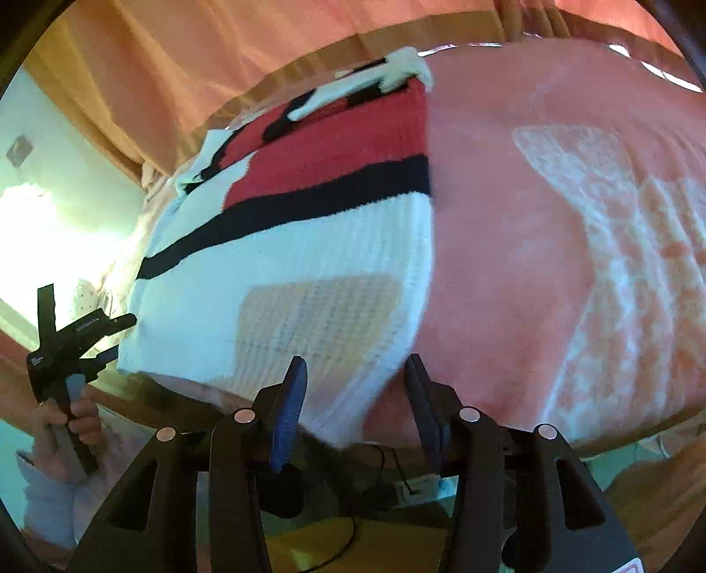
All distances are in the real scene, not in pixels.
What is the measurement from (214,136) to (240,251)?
1.245 feet

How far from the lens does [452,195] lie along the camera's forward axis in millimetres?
171

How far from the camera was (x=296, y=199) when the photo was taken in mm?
205

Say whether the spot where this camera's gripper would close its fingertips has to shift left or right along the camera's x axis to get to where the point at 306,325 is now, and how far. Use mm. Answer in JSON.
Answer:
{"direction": "left", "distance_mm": 27}

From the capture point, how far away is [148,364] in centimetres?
22.8

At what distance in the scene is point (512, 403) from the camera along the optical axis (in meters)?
0.100

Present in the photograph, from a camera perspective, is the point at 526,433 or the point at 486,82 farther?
the point at 486,82

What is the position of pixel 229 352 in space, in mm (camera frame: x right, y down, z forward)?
(-86, 39, 175)

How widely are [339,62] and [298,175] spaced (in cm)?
41.4

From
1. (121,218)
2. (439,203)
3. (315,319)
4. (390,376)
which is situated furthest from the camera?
(121,218)

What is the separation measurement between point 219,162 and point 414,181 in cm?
35.4

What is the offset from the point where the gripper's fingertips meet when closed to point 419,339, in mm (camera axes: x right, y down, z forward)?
(31, -15, 5)

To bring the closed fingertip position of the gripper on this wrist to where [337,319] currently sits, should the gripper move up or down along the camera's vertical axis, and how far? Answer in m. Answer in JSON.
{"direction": "up", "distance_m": 0.024}

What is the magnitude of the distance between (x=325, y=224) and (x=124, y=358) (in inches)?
13.02

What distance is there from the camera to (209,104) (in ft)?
1.515

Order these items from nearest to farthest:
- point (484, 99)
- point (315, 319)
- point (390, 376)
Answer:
point (390, 376)
point (315, 319)
point (484, 99)

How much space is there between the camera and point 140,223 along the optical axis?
1.894 feet

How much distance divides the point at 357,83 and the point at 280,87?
33.2 cm

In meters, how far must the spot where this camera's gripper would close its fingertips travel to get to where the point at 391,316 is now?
0.031

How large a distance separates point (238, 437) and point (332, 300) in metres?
0.095

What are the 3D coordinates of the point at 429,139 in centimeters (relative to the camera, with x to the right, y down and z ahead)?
(6.6, -13.7, 21.0)

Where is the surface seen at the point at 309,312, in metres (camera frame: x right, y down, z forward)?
(-0.025, 0.009, 0.154)

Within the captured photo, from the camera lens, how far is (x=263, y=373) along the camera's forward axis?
0.152 m

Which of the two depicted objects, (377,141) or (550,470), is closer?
(550,470)

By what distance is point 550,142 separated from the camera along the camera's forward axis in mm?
156

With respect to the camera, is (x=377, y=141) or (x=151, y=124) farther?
(x=151, y=124)

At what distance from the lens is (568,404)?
0.286 ft
